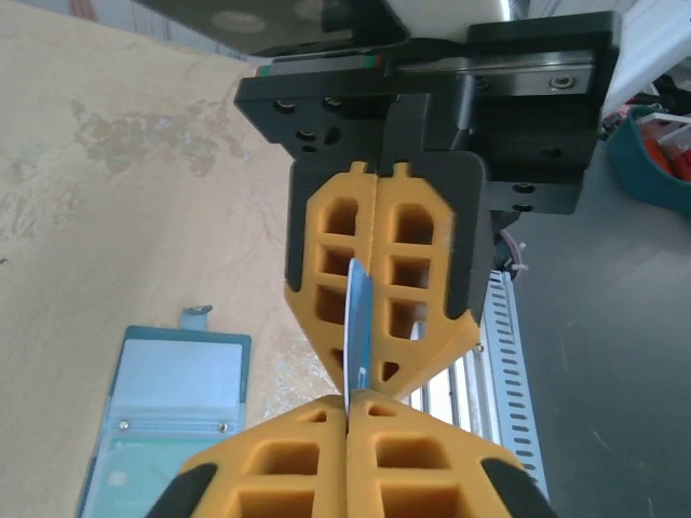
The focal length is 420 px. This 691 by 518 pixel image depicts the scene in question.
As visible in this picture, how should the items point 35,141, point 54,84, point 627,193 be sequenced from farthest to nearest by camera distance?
point 627,193, point 54,84, point 35,141

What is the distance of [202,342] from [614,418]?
1.378ft

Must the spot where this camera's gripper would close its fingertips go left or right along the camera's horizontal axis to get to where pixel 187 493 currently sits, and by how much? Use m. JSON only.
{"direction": "left", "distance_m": 0.022}

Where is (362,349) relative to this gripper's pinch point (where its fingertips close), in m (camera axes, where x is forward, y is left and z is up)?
(0.007, -0.004, 0.012)

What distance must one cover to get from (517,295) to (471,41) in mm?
432

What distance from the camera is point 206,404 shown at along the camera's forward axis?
33.6 cm

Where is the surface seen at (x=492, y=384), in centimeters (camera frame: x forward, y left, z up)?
(41.7, -15.1, -12.8)

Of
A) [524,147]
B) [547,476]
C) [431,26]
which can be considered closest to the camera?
[431,26]

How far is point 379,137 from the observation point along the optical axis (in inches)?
4.63

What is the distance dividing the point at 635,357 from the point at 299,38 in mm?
540

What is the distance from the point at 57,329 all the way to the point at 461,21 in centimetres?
37.4

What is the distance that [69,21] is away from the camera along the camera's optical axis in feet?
1.763

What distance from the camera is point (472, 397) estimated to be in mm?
405

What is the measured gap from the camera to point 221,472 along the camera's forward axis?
0.061m

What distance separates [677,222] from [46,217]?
2.747 ft

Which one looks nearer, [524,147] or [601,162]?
[524,147]

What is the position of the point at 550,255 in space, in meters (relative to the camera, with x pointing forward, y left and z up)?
(0.536, -0.267, 0.001)

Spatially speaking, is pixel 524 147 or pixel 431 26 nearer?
pixel 431 26

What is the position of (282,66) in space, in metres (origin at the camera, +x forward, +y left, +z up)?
(0.126, 0.018, 0.057)

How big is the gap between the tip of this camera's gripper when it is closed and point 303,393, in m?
0.288

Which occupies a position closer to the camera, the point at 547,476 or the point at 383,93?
the point at 383,93

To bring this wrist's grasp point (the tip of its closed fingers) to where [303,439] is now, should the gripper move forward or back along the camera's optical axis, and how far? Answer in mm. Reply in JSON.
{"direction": "back", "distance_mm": 23}

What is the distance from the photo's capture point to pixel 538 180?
132mm

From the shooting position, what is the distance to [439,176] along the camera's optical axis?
10.2 cm

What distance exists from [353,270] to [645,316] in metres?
0.574

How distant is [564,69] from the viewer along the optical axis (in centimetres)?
10.1

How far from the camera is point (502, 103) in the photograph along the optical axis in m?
0.118
